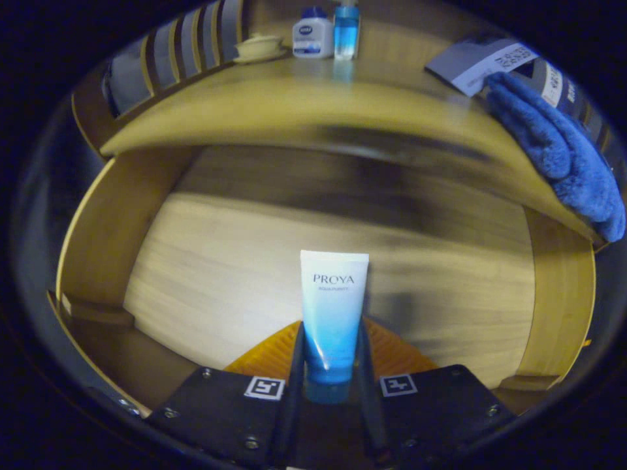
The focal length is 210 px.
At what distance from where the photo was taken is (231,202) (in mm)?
210

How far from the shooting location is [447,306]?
0.153 meters

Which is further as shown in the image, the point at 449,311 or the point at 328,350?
the point at 449,311

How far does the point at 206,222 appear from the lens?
7.98 inches

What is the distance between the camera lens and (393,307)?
159 mm

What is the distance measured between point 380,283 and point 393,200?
0.310ft

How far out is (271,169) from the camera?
0.735 ft

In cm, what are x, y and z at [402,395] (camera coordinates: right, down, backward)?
(2.9, 6.3, -4.8)

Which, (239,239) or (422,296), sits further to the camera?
(239,239)

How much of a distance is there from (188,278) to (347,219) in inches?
6.58

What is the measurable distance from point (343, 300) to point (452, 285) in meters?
0.116

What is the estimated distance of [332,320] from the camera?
119 millimetres

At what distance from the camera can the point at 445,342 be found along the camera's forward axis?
140 millimetres

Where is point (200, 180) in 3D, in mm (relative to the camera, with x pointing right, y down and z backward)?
(-138, -77, -227)

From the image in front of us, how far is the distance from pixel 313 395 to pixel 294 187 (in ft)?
0.688

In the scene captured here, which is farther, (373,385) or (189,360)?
(189,360)

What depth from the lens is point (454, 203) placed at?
19.4 centimetres

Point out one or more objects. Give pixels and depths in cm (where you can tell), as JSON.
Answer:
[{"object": "dark printed box", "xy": [497, 62]}, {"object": "blue fluffy cloth", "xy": [562, 156]}, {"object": "clear blue bottle", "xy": [346, 29]}, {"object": "white-to-blue squeeze tube", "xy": [332, 307], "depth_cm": 12.1}, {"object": "wooden countertop", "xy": [275, 111]}, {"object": "pale dish", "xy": [260, 47]}]
